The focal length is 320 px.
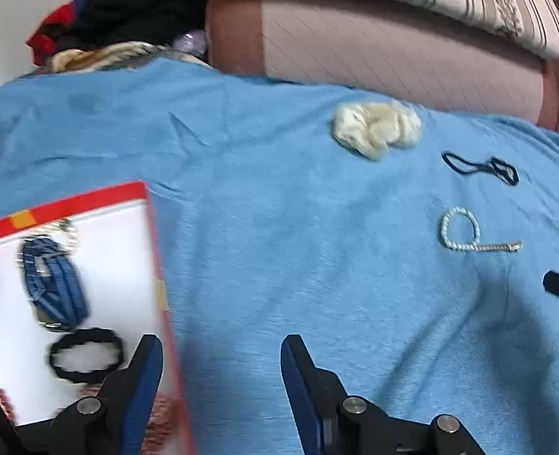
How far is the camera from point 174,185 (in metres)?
0.315

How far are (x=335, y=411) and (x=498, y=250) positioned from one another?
12.78 inches

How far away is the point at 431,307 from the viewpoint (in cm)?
24.6

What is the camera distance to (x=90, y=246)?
24.9cm

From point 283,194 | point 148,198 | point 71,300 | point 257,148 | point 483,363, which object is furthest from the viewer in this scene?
point 257,148

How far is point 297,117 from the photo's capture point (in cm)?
41.8

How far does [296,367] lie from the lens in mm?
96

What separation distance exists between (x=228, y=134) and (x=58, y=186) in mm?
211

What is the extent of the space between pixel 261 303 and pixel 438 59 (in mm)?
548

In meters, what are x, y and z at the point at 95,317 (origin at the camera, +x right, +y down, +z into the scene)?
(-0.137, 0.067, 0.206)

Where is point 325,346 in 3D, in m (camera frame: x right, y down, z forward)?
(0.035, 0.084, 0.219)

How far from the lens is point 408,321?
23.8 cm

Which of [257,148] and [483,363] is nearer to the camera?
[483,363]

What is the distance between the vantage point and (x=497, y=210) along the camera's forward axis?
1.119 ft

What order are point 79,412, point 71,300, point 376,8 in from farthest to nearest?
point 376,8 > point 71,300 > point 79,412

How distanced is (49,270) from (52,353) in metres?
0.058

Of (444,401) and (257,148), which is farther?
(257,148)

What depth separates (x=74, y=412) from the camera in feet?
0.196

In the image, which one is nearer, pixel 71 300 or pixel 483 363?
pixel 71 300

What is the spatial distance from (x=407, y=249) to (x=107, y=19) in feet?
2.261

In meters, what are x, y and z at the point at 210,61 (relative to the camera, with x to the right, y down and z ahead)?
(-0.118, -0.320, 0.548)

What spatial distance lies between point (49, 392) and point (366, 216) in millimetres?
309

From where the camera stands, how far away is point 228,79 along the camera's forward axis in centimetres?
51.0
